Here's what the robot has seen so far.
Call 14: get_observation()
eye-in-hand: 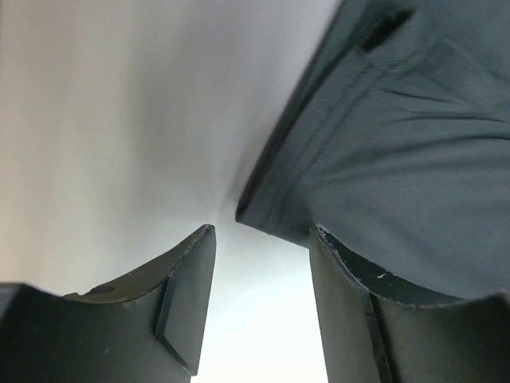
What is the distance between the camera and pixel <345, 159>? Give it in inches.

5.8

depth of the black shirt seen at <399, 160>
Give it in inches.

5.9

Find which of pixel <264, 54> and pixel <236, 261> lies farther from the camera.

pixel <236, 261>

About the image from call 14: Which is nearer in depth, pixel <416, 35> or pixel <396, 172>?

pixel <416, 35>

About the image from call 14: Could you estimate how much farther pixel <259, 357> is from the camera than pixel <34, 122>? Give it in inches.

2.9

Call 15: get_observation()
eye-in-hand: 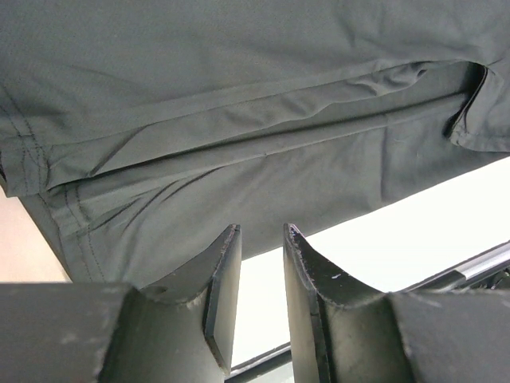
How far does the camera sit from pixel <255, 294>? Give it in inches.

12.4

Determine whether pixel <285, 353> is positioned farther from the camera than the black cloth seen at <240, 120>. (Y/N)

Y

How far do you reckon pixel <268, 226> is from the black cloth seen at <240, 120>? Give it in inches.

4.1

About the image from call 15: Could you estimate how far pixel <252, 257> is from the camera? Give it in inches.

11.4

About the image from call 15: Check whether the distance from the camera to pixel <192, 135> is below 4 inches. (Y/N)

N

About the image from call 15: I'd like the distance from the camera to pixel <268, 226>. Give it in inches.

11.0

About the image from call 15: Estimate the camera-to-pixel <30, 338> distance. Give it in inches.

1.2

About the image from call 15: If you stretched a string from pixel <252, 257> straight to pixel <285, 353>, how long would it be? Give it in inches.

7.4

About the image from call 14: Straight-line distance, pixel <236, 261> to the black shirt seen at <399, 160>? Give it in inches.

3.9

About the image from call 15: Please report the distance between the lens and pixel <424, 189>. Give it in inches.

13.5

